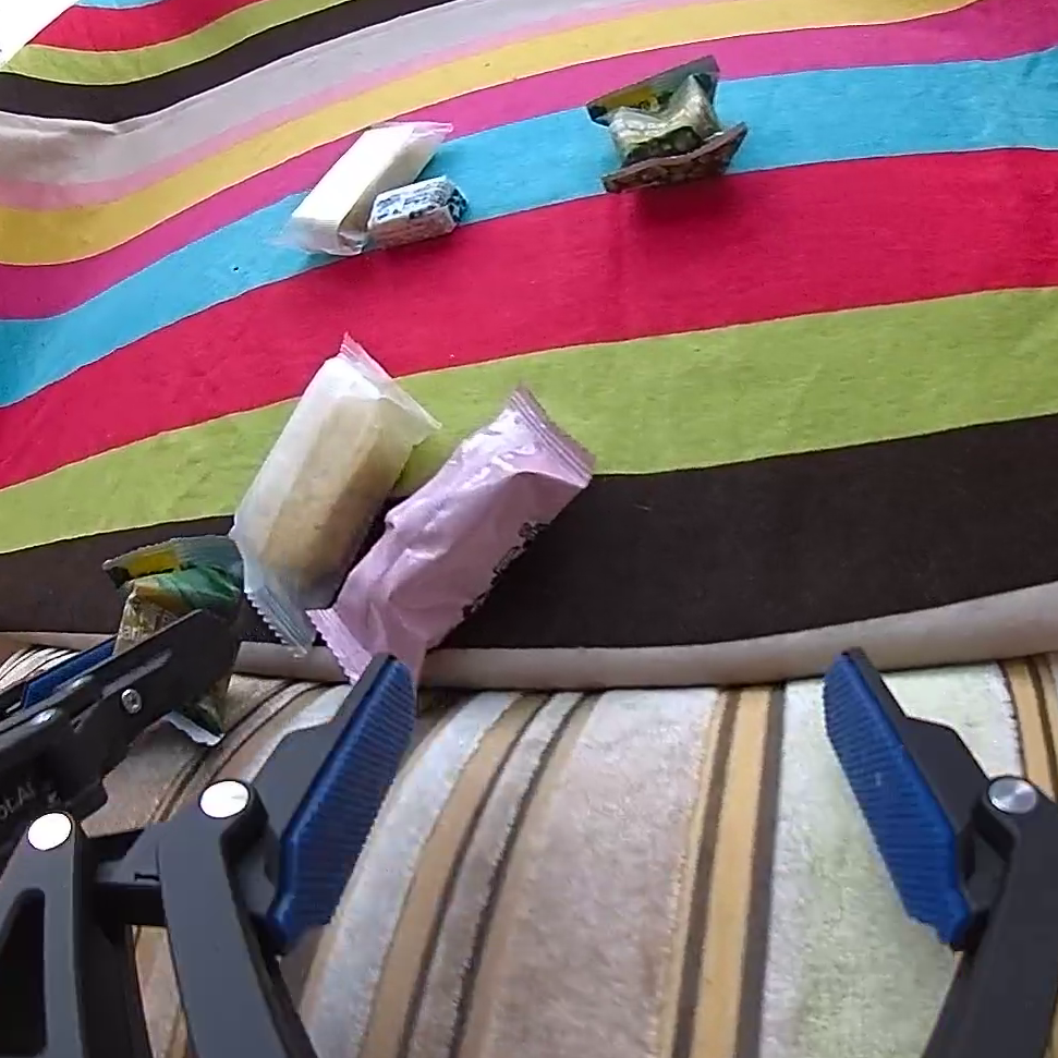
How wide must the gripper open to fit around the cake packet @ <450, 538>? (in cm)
roughly 3.1 centimeters
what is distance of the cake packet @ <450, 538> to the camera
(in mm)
roughly 155 millimeters
